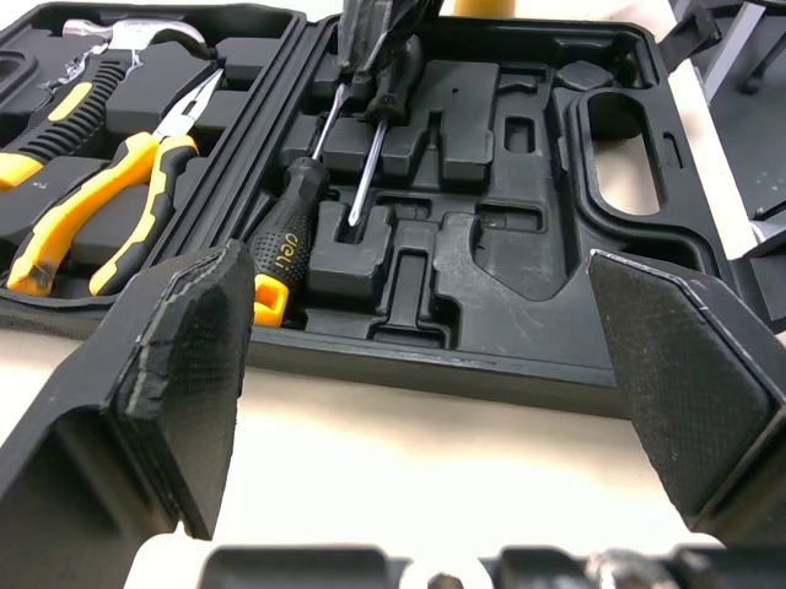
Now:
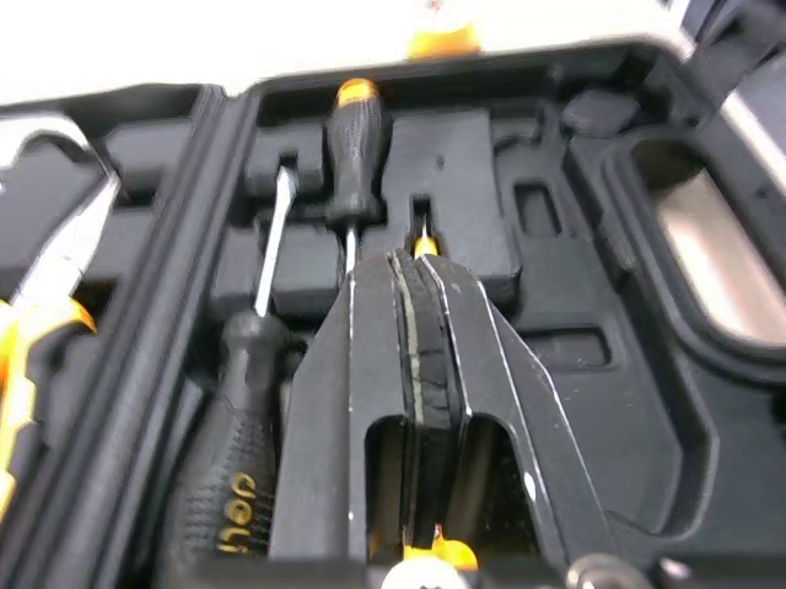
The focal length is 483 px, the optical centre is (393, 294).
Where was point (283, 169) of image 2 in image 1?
[341, 83]
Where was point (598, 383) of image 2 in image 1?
[527, 237]
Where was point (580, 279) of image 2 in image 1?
[534, 180]
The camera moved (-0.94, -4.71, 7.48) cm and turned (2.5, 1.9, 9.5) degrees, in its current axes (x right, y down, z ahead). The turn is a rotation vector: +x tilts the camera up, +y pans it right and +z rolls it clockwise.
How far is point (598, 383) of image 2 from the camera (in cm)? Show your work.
Same point in image 1: (527, 237)
Lens distortion: small
Corrected for the turn = (527, 237) rotated by (-2.5, -1.9, -9.5) degrees = (500, 239)
Parallax in y = 239 - 383 = -144 px
Pixels from centre = 239 - 294 = -55 px
Depth = (focal length * move down - pixels from centre * move ahead) / parallax = (483 * (-4.71) - (-55) * 7.48) / (-144) = (-2274.93 - (-411.4)) / (-144) = -1863.53 / (-144) = 12.9 cm
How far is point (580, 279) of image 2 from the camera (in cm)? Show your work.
Same point in image 1: (534, 180)
Lens distortion: small
Corrected for the turn = (534, 180) rotated by (-2.5, -1.9, -9.5) degrees = (497, 183)
Parallax in y = 183 - 279 = -96 px
Pixels from centre = 183 - 294 = -111 px
Depth = (focal length * move down - pixels from centre * move ahead) / parallax = (483 * (-4.71) - (-111) * 7.48) / (-96) = (-2274.93 - (-830.28)) / (-96) = -1444.65 / (-96) = 15.0 cm
